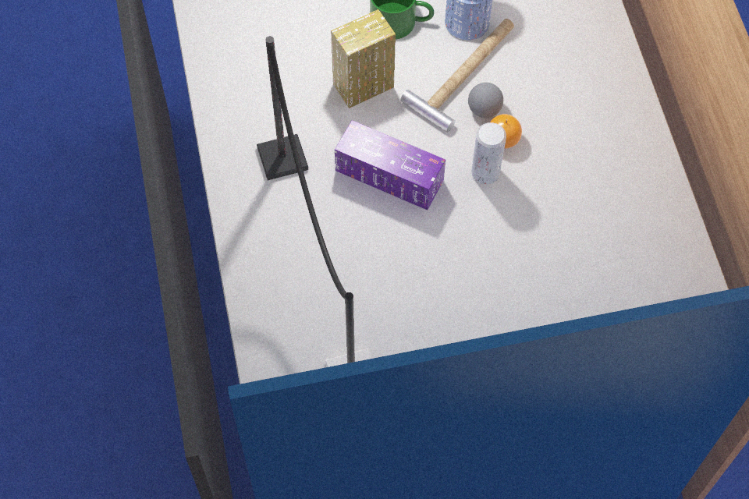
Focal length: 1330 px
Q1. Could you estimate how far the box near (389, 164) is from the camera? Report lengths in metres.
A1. 2.38 metres

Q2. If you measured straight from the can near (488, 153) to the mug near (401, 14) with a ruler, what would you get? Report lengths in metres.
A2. 0.37 metres

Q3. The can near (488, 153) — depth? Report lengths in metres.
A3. 2.35 metres

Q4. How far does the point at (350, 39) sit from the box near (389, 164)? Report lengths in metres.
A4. 0.24 metres

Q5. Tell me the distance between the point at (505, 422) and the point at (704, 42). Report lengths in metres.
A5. 0.80 metres

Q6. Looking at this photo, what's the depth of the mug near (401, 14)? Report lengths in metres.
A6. 2.54 metres

